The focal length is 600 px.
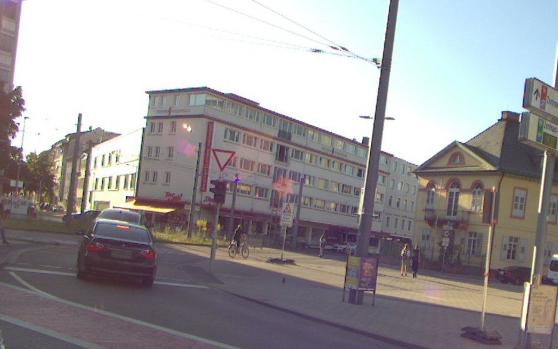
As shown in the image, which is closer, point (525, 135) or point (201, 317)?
point (525, 135)

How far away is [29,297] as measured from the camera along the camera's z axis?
1049cm

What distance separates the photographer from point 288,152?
261 feet

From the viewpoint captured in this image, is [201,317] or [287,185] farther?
[287,185]

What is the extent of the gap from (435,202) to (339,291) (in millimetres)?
38527

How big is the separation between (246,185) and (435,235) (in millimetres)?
26412

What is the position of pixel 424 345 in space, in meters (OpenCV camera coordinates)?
(2.65, 2.97, 10.57)

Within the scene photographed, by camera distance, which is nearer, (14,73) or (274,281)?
(274,281)

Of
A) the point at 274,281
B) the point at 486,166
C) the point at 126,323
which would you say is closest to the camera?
the point at 126,323

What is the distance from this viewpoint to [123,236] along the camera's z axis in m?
14.6

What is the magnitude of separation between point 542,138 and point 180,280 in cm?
1101

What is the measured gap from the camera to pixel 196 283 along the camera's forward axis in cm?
1725

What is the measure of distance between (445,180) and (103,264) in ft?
153

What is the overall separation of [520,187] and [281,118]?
34.6 m

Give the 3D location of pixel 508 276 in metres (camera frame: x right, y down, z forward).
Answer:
(16.34, 6.90, 41.30)

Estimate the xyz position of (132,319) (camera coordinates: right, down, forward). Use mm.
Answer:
(-2337, 2237, 9722)

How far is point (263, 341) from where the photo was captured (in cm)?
911

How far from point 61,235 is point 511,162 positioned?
38.6 metres

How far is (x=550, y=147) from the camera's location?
10552 mm

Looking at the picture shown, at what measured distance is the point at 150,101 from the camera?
2973 inches

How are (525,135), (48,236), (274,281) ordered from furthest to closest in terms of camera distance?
1. (48,236)
2. (274,281)
3. (525,135)

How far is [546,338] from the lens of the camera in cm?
1297

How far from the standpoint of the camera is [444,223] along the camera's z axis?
54984 mm
